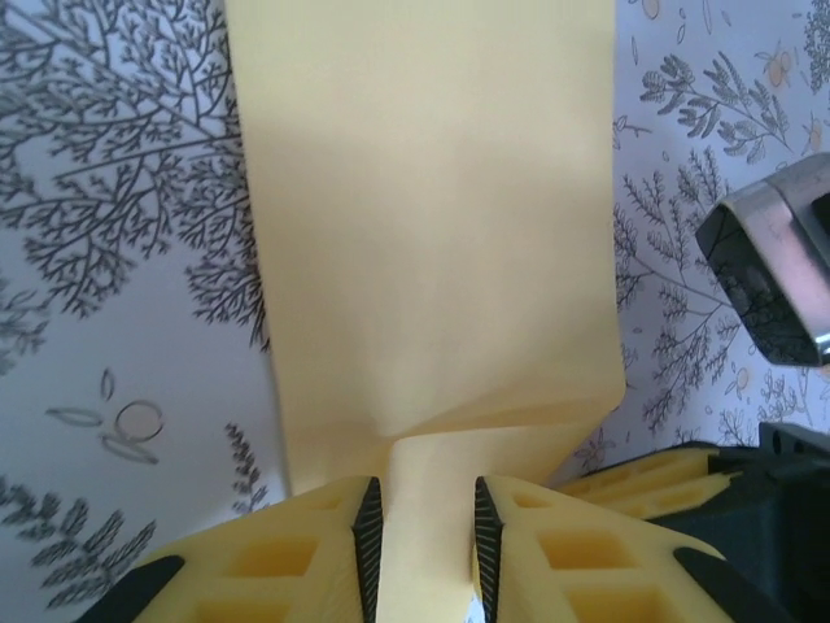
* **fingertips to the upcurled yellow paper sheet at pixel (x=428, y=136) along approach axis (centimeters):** 5.7
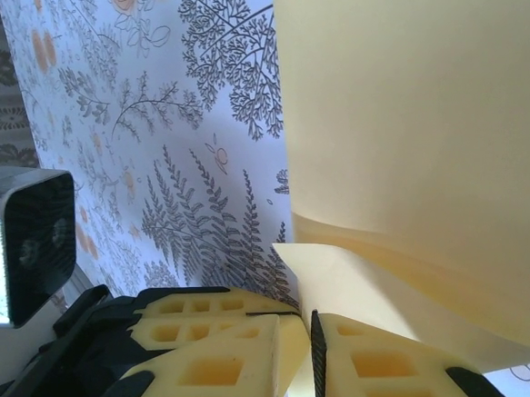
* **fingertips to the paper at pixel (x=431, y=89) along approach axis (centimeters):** 1.9
